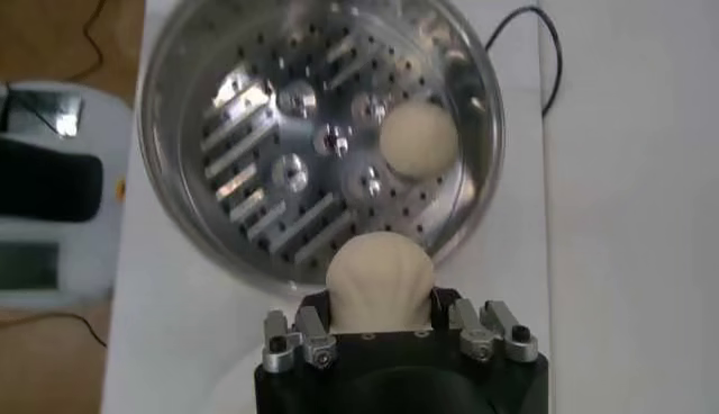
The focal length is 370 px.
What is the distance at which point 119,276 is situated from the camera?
451mm

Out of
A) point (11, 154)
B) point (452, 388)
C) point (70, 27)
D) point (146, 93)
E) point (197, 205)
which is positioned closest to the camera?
point (452, 388)

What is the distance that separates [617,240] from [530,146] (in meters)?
0.20

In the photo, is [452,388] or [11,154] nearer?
[452,388]

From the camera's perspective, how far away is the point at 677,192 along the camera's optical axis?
0.62m

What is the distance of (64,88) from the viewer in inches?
37.75

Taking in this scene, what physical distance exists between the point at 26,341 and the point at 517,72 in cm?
136.0

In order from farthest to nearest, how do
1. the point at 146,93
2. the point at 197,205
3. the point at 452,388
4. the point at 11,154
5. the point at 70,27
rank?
the point at 70,27 > the point at 11,154 > the point at 197,205 > the point at 146,93 > the point at 452,388

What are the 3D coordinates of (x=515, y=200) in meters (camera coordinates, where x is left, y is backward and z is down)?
(-0.233, -0.563, -0.020)

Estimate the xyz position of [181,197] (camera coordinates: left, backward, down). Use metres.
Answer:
(0.151, -0.307, -0.014)

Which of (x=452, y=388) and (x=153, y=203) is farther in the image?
(x=153, y=203)

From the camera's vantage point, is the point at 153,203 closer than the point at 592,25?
Yes

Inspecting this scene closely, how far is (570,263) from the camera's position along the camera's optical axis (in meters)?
0.56

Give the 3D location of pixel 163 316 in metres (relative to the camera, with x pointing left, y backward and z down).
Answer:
(0.245, -0.453, 0.126)

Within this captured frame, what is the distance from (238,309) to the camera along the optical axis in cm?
47.0

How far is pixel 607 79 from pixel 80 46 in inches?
57.50

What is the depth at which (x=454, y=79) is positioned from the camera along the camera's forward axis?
36.1 cm

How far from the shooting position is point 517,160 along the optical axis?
57.2cm

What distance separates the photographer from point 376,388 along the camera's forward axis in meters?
0.13

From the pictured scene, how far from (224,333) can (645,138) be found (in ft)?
2.38

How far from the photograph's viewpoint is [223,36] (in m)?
0.35

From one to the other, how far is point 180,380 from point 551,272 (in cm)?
53.2

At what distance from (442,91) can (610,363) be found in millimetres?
492
